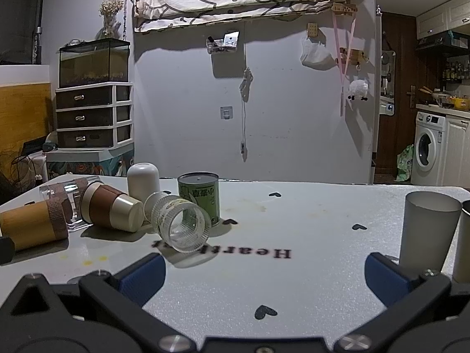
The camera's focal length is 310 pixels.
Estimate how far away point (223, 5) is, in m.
1.16
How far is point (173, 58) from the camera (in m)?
1.28
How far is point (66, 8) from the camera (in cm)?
120.8
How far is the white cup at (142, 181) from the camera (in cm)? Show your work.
Actual span ≈ 6.9 cm
Edge pixels: (141, 162), (145, 201)
Span in the image = √((145 - 141)² + (201 - 162)²) = 39 px
Distance from the camera = focal length · actual span / span in the image = 310 · 6.9 / 39 = 54.8 cm
